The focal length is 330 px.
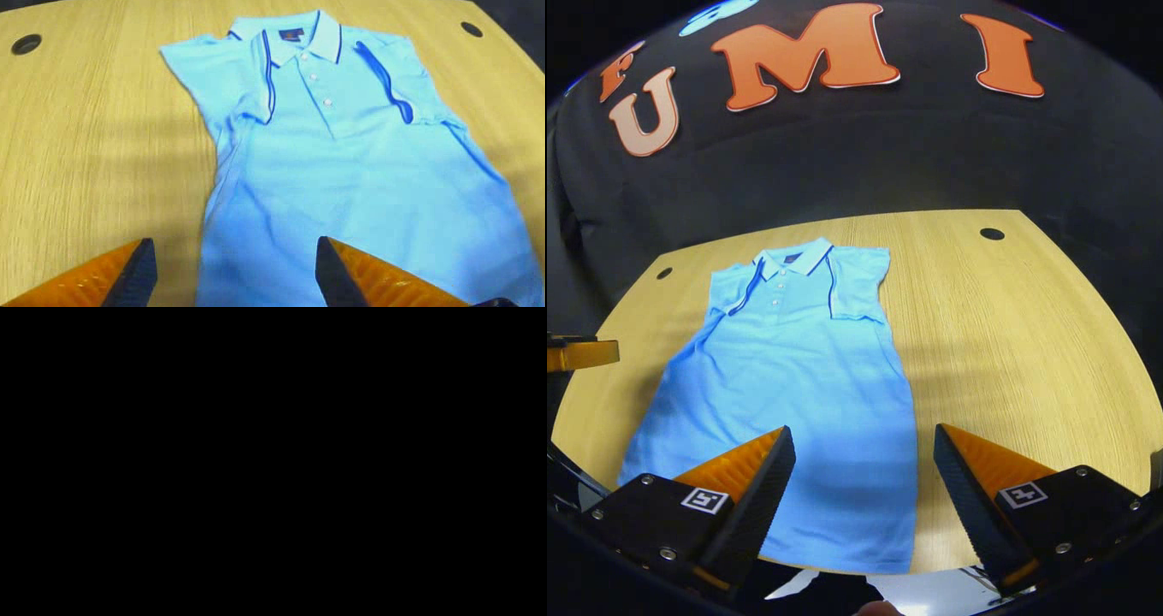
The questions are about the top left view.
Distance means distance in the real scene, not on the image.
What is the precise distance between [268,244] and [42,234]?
0.218 metres

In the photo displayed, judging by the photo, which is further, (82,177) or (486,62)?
(486,62)

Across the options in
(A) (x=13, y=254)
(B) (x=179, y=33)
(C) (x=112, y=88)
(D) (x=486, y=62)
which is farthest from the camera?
(D) (x=486, y=62)

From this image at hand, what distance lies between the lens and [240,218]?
29.0cm

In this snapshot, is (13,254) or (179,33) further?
(179,33)

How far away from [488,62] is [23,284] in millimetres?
784

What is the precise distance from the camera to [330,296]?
128 mm

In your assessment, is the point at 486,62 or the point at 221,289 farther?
the point at 486,62

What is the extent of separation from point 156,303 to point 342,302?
0.196 metres

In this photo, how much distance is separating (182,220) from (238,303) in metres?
0.101

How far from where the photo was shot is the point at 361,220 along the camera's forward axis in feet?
1.003

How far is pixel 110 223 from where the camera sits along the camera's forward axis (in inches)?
10.86

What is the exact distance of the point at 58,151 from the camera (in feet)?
1.006

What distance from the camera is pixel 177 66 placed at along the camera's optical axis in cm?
39.1

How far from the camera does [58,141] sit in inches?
12.36

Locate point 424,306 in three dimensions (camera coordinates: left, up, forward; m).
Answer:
(-0.053, -0.061, 0.093)

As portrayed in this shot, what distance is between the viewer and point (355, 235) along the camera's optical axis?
296mm

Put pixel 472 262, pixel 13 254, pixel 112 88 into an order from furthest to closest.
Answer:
1. pixel 112 88
2. pixel 472 262
3. pixel 13 254

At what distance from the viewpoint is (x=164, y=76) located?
388mm

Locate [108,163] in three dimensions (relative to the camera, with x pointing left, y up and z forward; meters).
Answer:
(0.168, -0.015, 0.310)

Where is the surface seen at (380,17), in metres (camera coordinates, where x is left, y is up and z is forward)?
(-0.209, 0.277, 0.537)

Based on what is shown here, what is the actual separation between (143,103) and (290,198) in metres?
0.210

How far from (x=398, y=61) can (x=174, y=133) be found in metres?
0.341
